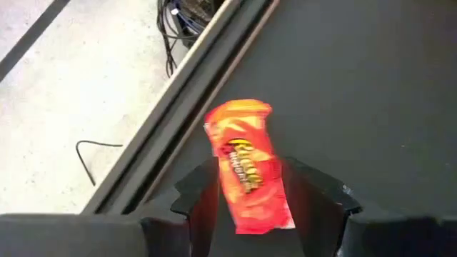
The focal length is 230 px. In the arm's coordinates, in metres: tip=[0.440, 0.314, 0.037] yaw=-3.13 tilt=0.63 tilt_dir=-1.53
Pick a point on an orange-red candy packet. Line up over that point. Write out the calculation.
Orange-red candy packet: at (245, 164)
Spot straight below the gripper: (250, 172)
Error right in the picture ≈ -0.002 m
Error up in the picture ≈ 0.004 m
Picture right, in the arm's axes = (cos(yaw), sin(yaw)) = (cos(-3.13), sin(-3.13)) = (-1.000, -0.012)
Picture up, in the arm's axes = (-sin(yaw), cos(yaw)) = (0.012, -1.000)
Move = error right × picture right + error up × picture up = -0.002 × (-1.000, -0.012) + 0.004 × (0.012, -1.000) = (0.002, -0.004) m
Target = tip + move = (0.440, 0.314) + (0.002, -0.004) = (0.442, 0.310) m
Distance to move = √(0.002² + (-0.004)²) = 0.004 m
Lined up to begin with (within 0.02 m)? 0.004 < 0.02, so yes
